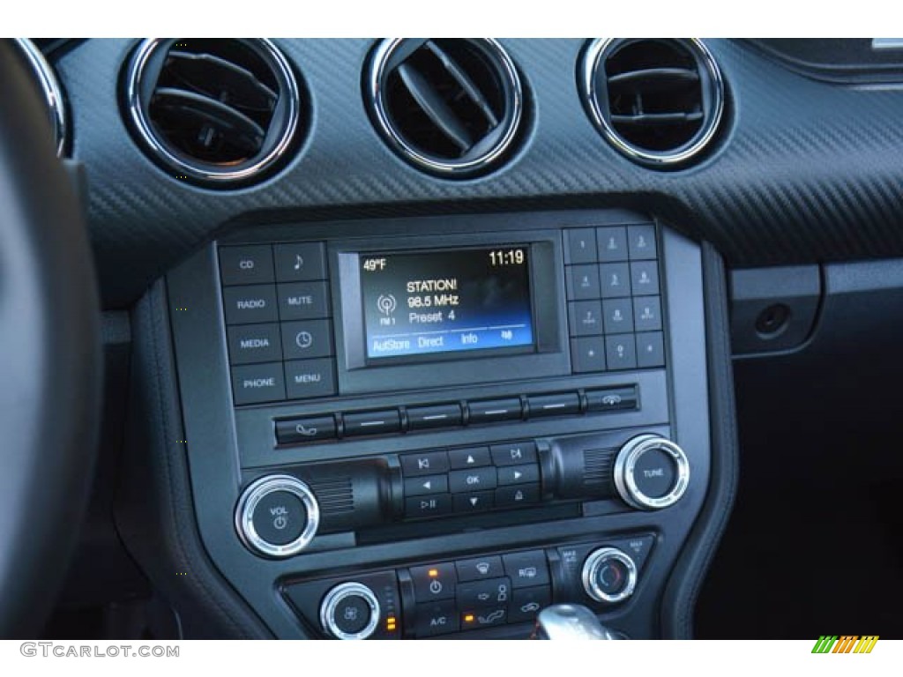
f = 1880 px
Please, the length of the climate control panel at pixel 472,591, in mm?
close to 191 millimeters

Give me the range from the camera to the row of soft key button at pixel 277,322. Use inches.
I'd say 38.7 inches.

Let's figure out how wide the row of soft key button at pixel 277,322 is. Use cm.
Approximately 5.4 centimeters.

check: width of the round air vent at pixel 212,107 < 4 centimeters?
no

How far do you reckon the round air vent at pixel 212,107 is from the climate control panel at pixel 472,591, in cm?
The distance is about 29.7 centimeters.

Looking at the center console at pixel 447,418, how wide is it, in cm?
I'd put it at 28.2 centimeters.

